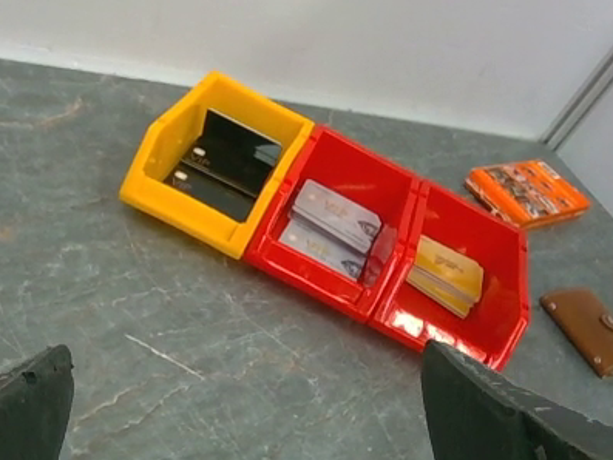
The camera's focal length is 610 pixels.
Judging from the image, how far is the orange-gold card at [445, 275] from the orange printed packet at [525, 190], in cm? Tell me briefly. -> Around 28 centimeters.
How much more distant from the viewpoint is point [548, 131] than the orange-gold card at [445, 275], in cm? Tell me briefly. -> 47 centimeters, approximately.
Distance, the yellow bin at [155, 162] to point [243, 68], in cm? Tell me briefly. -> About 29 centimeters, straight-line.
depth of the orange printed packet at [525, 190]
Answer in cm. Answer in a sentence. -> The depth is 83 centimeters.
what depth is point [592, 0] at
Answer in cm. Tell me briefly. -> Approximately 92 centimeters.
How far back from the lens is the yellow bin at [155, 162], in cm? Answer in a sentence. -> It's roughly 54 centimeters from the lens.
what is distance of point [567, 457] to the camera
Answer in cm. Tell me briefly. -> Roughly 8 centimeters from the viewpoint.
what's the real distance point [548, 131] to point [342, 278]
Answer in cm. Answer in a sentence. -> That's roughly 71 centimeters.
